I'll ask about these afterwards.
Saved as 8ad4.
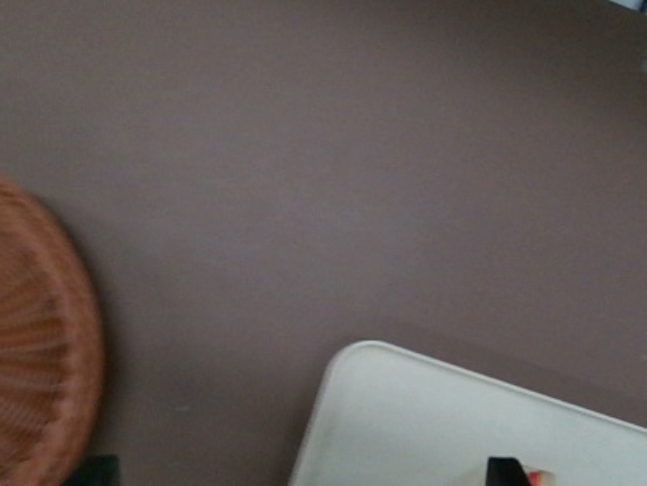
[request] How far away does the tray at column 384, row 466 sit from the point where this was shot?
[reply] 18 in
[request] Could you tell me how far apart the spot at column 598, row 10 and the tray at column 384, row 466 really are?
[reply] 16 in
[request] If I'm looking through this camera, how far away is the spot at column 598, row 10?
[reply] 20 in
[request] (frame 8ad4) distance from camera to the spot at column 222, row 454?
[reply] 18 in
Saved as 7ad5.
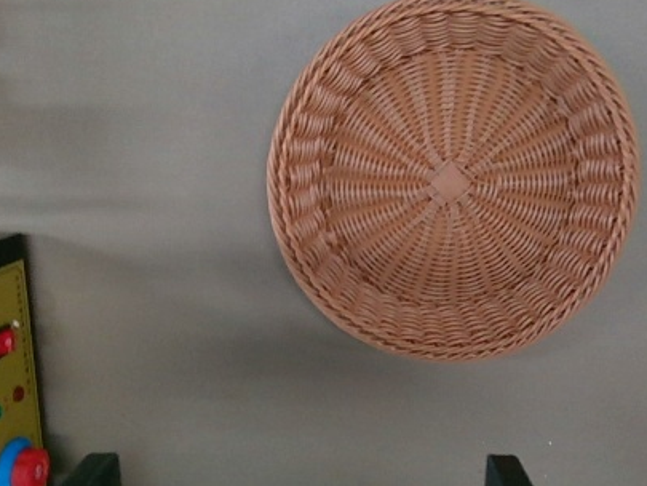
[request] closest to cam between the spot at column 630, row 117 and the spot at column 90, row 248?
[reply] The spot at column 630, row 117
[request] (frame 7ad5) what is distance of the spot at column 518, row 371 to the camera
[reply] 23 in
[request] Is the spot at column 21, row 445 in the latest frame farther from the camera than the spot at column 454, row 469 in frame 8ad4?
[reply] Yes
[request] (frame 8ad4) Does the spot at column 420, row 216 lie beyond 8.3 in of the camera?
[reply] Yes
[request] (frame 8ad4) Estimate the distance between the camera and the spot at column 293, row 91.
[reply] 19 in
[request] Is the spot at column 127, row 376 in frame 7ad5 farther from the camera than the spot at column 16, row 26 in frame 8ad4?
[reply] Yes
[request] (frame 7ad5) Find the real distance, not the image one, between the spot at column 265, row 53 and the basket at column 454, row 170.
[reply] 8 in
